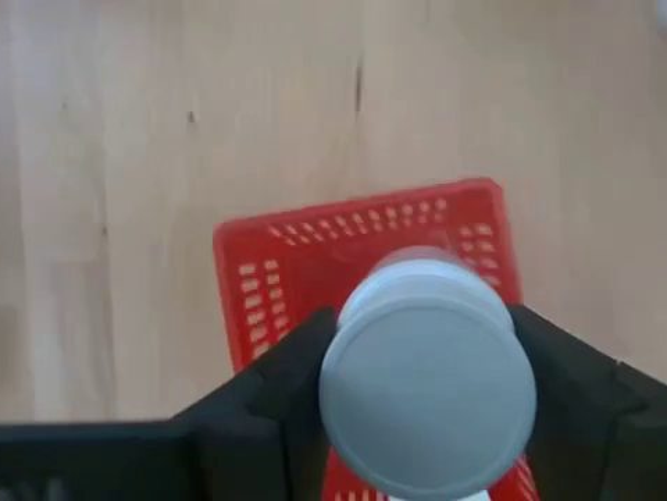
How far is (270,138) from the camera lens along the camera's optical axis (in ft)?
0.763

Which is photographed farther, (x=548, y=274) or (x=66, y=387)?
(x=66, y=387)

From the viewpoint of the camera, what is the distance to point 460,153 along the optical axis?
22.1cm

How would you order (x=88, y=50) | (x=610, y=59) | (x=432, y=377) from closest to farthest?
(x=432, y=377), (x=610, y=59), (x=88, y=50)

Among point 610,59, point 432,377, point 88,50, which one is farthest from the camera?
point 88,50

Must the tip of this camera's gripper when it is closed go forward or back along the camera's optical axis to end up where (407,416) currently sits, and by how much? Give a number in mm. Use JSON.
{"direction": "back", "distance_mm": 38}

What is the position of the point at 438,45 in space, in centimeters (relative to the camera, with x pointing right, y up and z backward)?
(5.2, 10.2, -22.0)

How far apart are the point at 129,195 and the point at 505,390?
22.6cm

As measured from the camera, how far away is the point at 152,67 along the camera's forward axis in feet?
0.784

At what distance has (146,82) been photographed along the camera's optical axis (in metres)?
0.240

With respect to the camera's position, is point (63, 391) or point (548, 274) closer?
point (548, 274)

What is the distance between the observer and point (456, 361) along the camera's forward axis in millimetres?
69

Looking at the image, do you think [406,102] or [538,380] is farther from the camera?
[406,102]

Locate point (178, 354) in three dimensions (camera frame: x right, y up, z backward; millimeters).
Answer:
(-81, -54, -243)

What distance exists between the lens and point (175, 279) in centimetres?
24.2

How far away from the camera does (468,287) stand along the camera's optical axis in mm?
76

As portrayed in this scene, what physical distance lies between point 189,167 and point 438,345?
0.657ft

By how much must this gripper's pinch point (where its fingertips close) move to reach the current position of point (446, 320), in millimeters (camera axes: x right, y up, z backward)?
(-1, 8, 39)

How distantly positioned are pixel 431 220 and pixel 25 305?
0.724 feet

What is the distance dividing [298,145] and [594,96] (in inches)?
5.85

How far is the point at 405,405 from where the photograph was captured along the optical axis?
0.070 metres

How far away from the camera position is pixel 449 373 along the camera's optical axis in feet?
0.226

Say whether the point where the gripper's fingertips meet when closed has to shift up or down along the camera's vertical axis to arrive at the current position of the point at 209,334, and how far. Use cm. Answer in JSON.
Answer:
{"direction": "down", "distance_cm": 2.5}

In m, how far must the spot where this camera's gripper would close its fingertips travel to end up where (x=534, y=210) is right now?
0.141

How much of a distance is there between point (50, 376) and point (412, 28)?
26.3 centimetres

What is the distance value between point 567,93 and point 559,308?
0.106 m

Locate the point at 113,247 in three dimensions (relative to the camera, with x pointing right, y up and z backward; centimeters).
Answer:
(-11.5, 0.2, -24.6)
